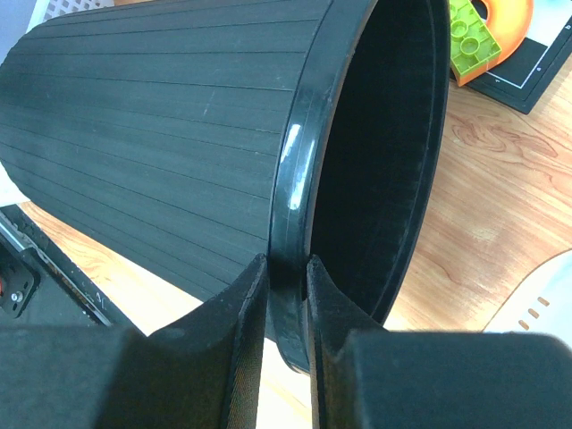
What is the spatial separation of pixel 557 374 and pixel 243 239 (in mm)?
123

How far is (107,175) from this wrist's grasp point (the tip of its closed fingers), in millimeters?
108

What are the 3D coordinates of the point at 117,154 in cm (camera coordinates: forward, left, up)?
(18.6, 8.0, 2.9)

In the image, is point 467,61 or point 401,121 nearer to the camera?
point 401,121

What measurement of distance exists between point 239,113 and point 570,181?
0.281 meters

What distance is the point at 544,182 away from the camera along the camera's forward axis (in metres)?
0.295

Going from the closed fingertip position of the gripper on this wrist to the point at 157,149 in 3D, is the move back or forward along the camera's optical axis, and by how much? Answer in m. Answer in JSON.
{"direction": "forward", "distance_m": 0.020}

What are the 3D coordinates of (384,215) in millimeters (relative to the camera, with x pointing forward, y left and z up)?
(264, -69, -1)

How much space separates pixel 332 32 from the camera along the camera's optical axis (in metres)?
0.123

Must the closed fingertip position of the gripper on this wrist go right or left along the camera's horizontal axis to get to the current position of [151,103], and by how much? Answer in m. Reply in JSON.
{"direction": "left", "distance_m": 0.060}

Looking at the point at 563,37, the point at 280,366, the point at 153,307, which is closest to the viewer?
the point at 563,37

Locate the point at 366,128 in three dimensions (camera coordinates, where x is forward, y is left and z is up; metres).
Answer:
(0.259, -0.055, 0.059)

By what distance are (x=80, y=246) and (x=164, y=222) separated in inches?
14.71

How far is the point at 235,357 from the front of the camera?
7.2cm

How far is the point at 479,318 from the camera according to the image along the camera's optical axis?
0.310 metres

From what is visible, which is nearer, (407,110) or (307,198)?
(307,198)

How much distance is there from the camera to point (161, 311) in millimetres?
438

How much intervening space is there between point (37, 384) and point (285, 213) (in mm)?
98

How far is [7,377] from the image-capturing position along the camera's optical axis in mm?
33

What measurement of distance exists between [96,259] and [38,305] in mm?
119

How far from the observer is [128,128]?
17.9 centimetres

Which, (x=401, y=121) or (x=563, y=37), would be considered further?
(x=563, y=37)

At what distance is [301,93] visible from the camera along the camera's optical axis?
0.123 metres

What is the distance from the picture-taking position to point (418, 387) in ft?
0.101

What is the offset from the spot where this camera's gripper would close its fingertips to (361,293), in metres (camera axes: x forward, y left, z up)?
(0.103, -0.049, -0.034)

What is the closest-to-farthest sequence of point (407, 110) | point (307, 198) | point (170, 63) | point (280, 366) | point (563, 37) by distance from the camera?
point (307, 198) → point (170, 63) → point (407, 110) → point (563, 37) → point (280, 366)

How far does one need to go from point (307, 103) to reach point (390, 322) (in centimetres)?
26.9
